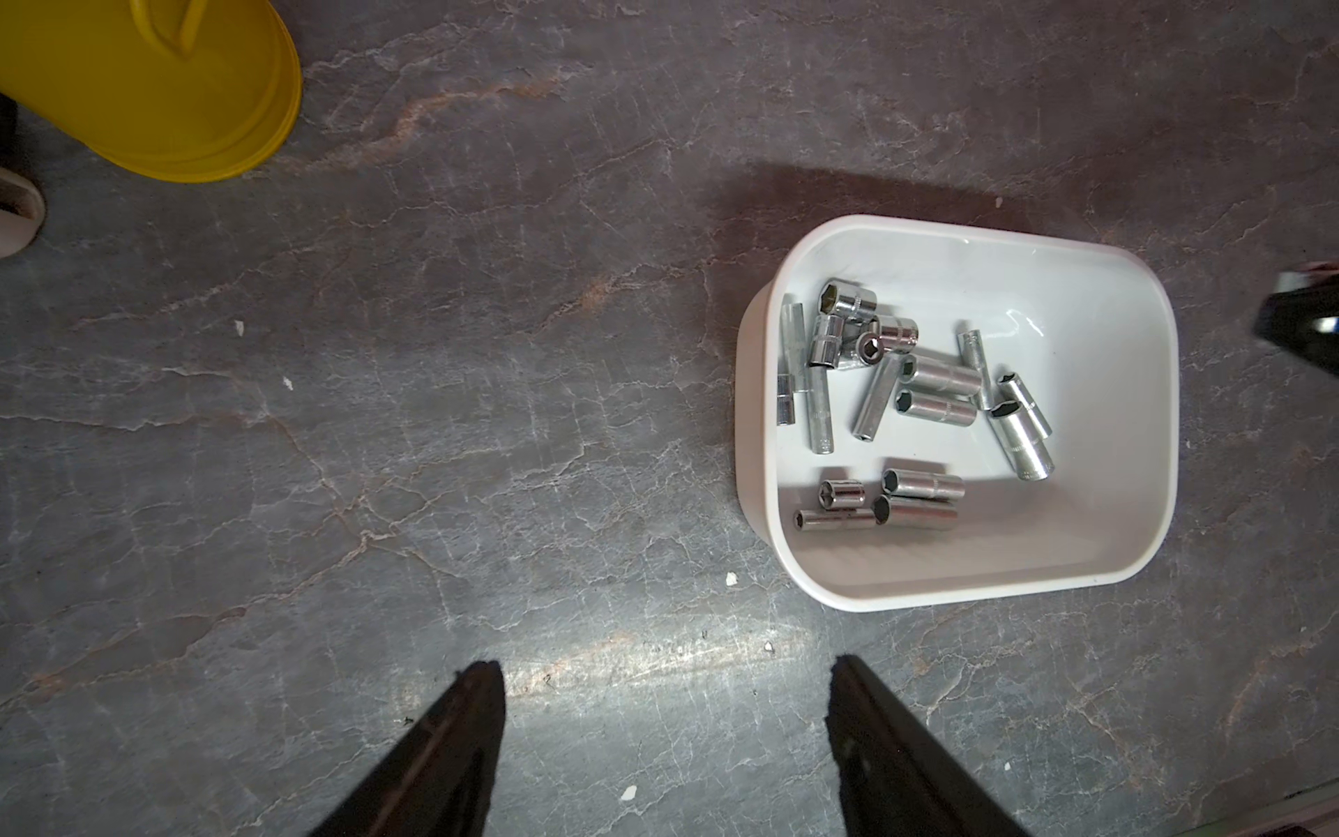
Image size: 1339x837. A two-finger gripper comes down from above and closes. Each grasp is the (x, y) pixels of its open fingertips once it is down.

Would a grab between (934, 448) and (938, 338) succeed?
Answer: Yes

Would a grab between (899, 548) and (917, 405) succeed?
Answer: No

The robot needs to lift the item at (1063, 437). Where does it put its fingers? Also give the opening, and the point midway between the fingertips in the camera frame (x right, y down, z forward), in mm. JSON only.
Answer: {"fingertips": [[923, 448], [925, 333]], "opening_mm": 66, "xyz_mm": [160, -14, 290]}

